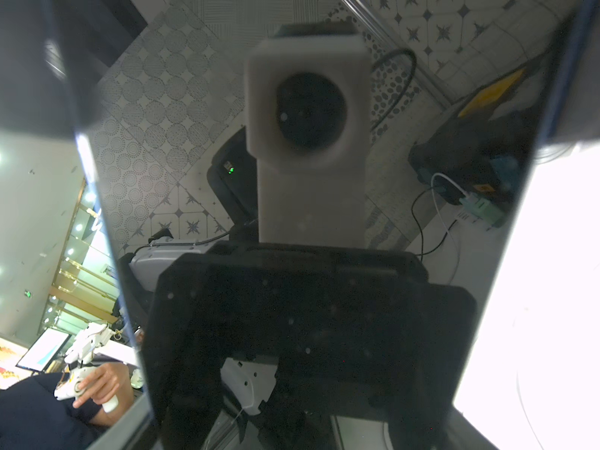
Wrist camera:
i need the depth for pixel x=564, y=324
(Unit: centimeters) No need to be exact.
around 26 centimeters

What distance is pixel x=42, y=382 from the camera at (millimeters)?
around 777 millimeters

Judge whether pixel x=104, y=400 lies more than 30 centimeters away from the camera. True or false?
true

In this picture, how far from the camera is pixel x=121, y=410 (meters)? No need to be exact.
around 0.77 meters

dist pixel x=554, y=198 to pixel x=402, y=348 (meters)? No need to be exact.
around 0.39 meters

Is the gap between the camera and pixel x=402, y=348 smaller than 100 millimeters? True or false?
true

